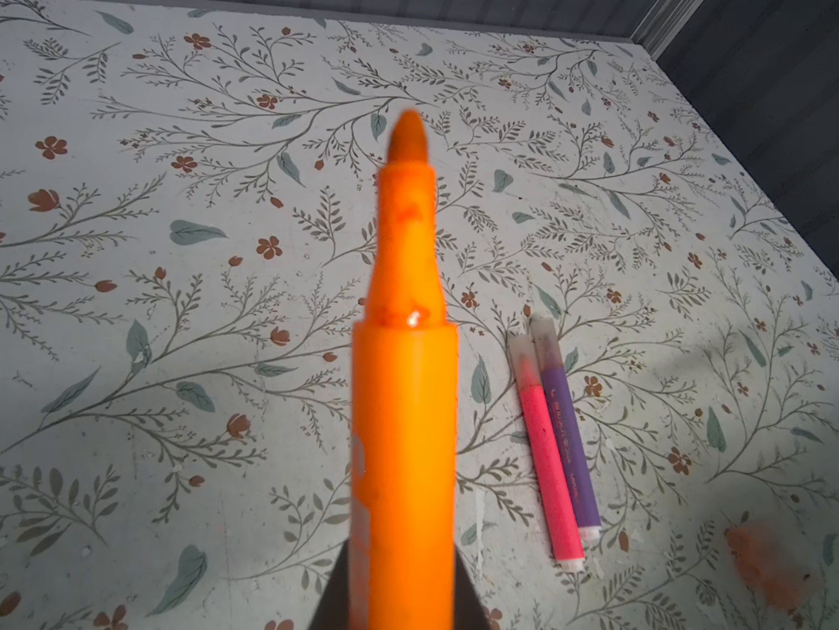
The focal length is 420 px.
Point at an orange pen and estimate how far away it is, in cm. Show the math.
Position in the image: (409, 553)
Edge pixels: (352, 402), (456, 404)
Size in the image = √((456 - 352)² + (404 - 402)²) = 104 px
Physical size ≈ 1.3 cm
Distance = focal length × physical size / size in the image = 420 × 1.3 / 104 = 5.2 cm
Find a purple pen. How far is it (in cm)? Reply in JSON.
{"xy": [543, 330], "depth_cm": 30.4}
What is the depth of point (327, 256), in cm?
28.7
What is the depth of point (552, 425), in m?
0.27
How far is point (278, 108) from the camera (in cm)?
33.5
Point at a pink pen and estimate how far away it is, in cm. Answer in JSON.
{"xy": [547, 461], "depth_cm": 25.4}
